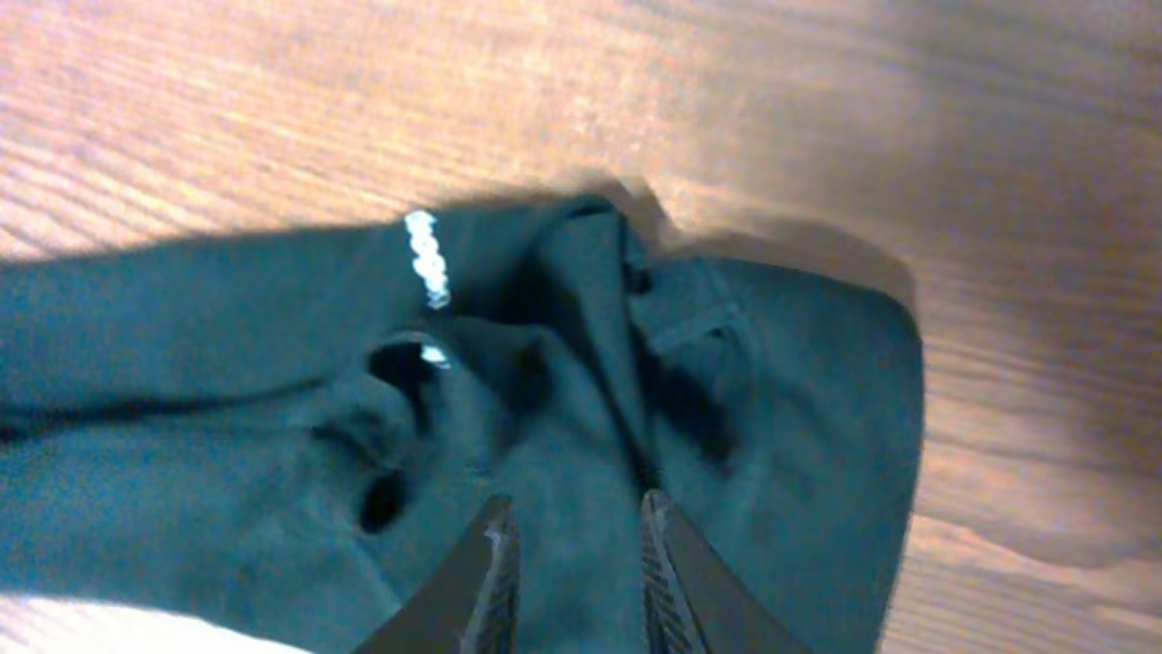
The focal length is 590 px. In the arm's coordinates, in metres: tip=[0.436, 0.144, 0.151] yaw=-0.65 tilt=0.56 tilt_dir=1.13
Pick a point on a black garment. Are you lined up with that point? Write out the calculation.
Black garment: pixel (256, 464)
Going straight down, the gripper lands at: (623, 451)
Offset right in the image ≈ -0.166 m
Offset up in the image ≈ -0.010 m
Image right, in the arm's axes = (cos(yaw), sin(yaw)) = (cos(-0.65), sin(-0.65)) = (0.796, -0.605)
Image up, in the arm's axes = (-sin(yaw), cos(yaw)) = (0.605, 0.796)
Move = offset right * image right + offset up * image up = -0.166 * (0.796, -0.605) + (-0.010) * (0.605, 0.796) = (-0.138, 0.092) m
Target = tip + move = (0.436, 0.144) + (-0.138, 0.092) = (0.298, 0.236) m
Distance to move = sqrt((-0.138)^2 + 0.092^2) = 0.166 m
Lined up (within 0.02 m)? 0.166 >= 0.02, so no
